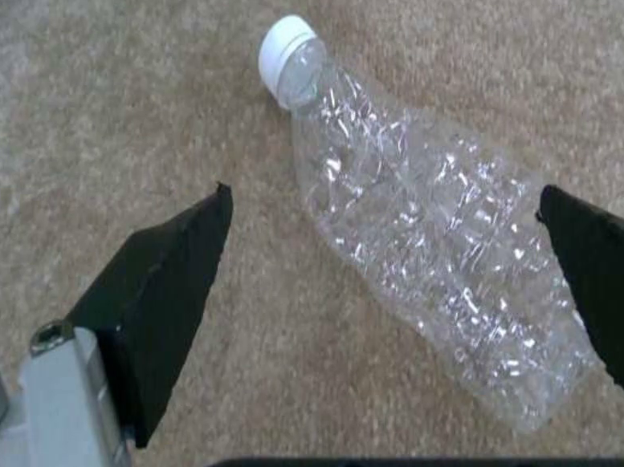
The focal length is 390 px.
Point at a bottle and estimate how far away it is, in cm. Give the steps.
Pixel: (414, 198)
Endpoints: (359, 271), (492, 143)
Size in pixels = sqrt((492 - 359)^2 + (271 - 143)^2) = 185 px
Real size: about 9.7 cm
Distance from the camera = focal length * real size / size in pixels = 390 * 9.7 / 185 = 20.4 cm
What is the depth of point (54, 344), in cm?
6.7
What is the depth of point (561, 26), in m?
0.261
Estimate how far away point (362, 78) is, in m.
0.240
